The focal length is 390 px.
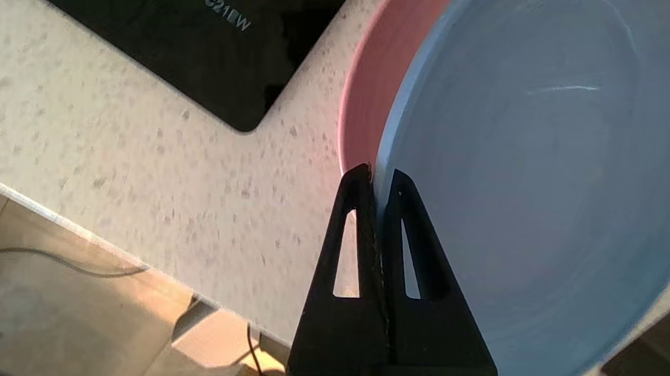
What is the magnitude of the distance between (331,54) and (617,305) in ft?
0.654

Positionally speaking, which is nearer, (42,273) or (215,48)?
(215,48)

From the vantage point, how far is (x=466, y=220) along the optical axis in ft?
0.609

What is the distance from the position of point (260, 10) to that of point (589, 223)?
20.4 cm

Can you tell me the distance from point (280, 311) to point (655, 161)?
0.228 meters

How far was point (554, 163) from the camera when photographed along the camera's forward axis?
0.198 m

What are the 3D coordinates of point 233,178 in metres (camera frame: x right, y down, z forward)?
(-0.056, -0.005, 0.216)

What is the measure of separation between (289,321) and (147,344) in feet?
3.619

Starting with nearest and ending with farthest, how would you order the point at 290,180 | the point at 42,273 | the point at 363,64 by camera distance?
1. the point at 363,64
2. the point at 290,180
3. the point at 42,273

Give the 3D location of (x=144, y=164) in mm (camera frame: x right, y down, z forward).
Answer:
(-102, -13, 210)

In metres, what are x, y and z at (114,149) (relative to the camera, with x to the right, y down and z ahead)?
(-0.117, -0.020, 0.206)

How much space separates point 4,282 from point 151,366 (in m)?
0.467

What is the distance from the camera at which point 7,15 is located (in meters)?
0.179

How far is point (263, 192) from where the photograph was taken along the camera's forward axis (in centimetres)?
22.0

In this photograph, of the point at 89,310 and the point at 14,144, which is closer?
the point at 14,144

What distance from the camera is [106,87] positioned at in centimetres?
19.5

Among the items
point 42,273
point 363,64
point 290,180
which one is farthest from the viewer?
point 42,273

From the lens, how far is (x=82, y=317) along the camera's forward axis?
110.5cm

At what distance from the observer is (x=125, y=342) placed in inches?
44.50

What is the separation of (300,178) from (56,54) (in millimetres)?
132

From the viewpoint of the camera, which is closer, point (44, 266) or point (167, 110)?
point (167, 110)

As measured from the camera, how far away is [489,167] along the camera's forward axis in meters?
0.183

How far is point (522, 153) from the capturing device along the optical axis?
0.189 metres
